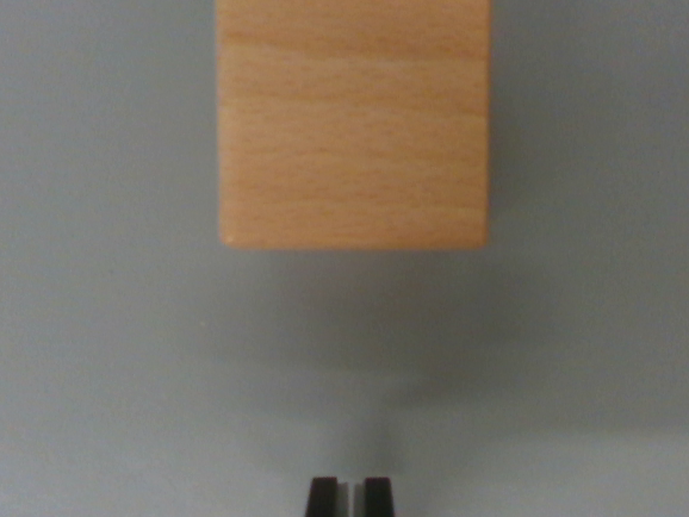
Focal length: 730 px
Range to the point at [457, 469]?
About 16.3 cm from the camera.
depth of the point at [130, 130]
The depth is 16.1 cm.
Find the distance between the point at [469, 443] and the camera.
Looks like 16.3 cm.
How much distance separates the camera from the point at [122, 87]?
Somewhere near 16.1 cm.
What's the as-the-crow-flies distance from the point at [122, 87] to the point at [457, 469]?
Looks like 11.2 cm.
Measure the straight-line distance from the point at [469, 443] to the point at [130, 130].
My estimate is 10.2 cm.
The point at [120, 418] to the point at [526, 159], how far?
That's roughly 10.7 cm.
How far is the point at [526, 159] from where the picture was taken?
About 16.0 cm from the camera.
